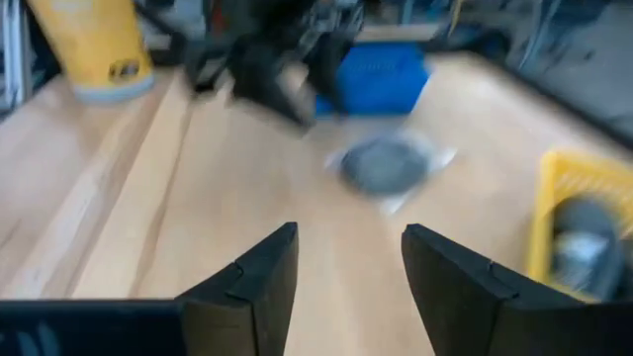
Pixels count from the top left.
The left/right displacement of the yellow tray at column 577, row 173 relative to the tool tip is 19 cm right.
For the fingertips to be even with the yellow tray at column 577, row 173, the arm must advance 14 cm.
